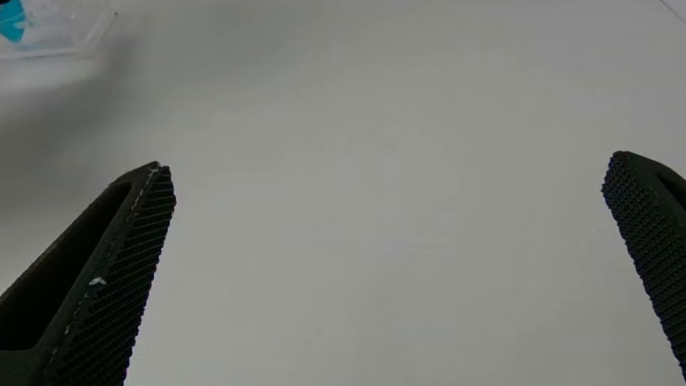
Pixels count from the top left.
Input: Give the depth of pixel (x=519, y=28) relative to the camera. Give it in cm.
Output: It's roughly 48.8 cm from the lens.
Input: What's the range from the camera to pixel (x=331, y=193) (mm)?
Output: Close to 354 mm.
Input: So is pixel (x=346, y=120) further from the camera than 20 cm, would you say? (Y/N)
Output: Y
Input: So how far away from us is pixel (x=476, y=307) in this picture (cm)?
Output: Around 28.8 cm.
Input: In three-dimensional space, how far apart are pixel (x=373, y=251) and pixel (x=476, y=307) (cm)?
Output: Around 6.5 cm.
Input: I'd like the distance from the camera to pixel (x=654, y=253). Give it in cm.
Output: Estimated at 10.1 cm.
